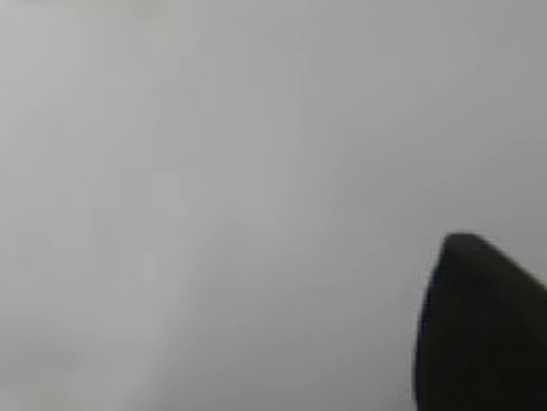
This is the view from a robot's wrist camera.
**Camera-to-surface at (52,319) range? Reply in plain English.**
About 0.274 metres from the camera.

**Tell me the distance between the surface at (338,262) and the surface at (99,122). Reply in plain English.**
Somewhere around 0.075 metres.

**Compute the norm of the vector from the surface at (173,377) to the surface at (157,54). Reply in plain English.**
~0.088 metres

**Is distance camera to the surface at (445,181) smaller than 0.12 metres? Yes or no?**
No

**The surface at (157,54) — depth? Reply in plain English.**
It's roughly 0.273 metres from the lens.

**Report the depth value at the surface at (173,377). Reply in plain English.**
Roughly 0.278 metres.

**What's the depth to the surface at (99,122)? Reply in plain English.**
About 0.273 metres.

**depth from camera for the surface at (284,268)
Reply in plain English.**
Maybe 0.279 metres.

